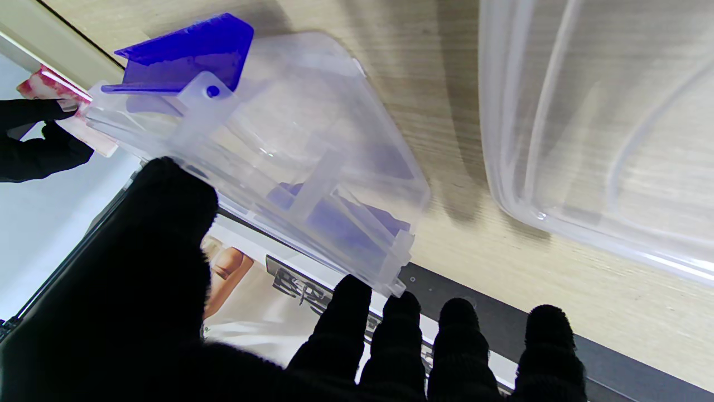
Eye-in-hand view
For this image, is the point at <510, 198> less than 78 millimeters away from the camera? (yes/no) No.
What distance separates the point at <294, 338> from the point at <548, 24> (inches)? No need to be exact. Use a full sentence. The segment joining the point at <294, 338> and the point at <548, 24> has a length of 20 inches.
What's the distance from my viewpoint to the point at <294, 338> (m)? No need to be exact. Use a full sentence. From the lens, the point at <294, 338> is about 0.49 meters away.
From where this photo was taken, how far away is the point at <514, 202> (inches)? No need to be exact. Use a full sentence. The z-distance from the camera to the point at <514, 202> is 5 inches.
